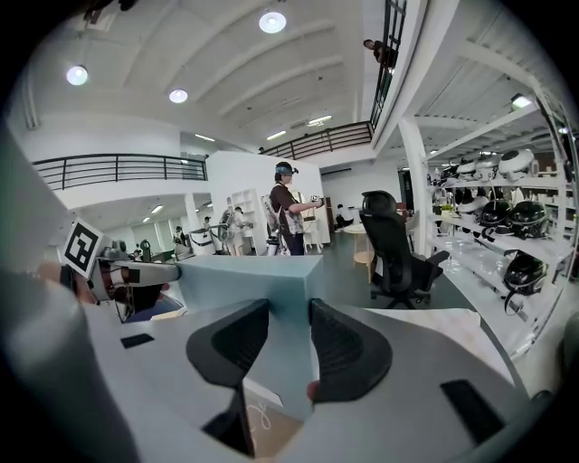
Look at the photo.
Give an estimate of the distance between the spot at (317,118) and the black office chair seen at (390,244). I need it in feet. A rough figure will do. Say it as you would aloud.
Twenty-seven feet.
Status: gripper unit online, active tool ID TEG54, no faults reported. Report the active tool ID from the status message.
TEG54
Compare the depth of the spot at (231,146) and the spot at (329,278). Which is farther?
The spot at (231,146).
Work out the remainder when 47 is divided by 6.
5
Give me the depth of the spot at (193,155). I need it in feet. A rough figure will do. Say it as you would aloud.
Eighteen feet.
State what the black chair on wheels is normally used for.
It is used for sitting, usually at a desk.
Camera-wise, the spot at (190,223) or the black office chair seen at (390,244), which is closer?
The black office chair seen at (390,244).
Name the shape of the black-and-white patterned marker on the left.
Square
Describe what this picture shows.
A gripper with black fingertips is at a light blue object in a large white workspace, with a standing person wearing a headset, a black office chair and shelves of equipment behind it.
